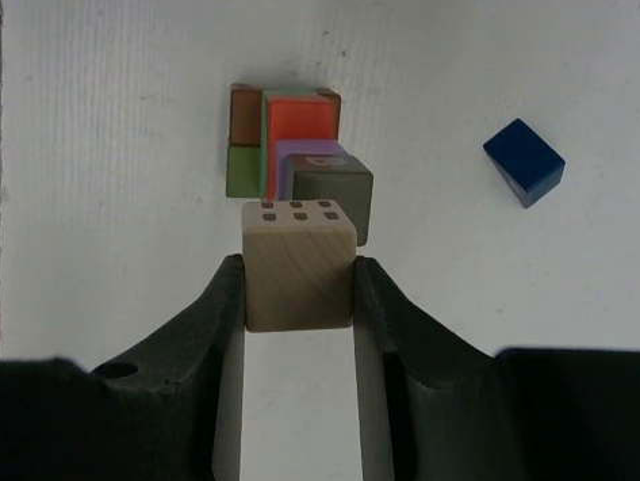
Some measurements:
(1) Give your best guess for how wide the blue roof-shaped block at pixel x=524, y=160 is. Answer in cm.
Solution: 3.3
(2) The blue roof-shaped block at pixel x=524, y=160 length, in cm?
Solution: 4.7
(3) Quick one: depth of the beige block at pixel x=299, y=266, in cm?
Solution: 14.2
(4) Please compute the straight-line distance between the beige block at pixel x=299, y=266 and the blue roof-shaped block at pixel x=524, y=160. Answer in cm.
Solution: 23.2
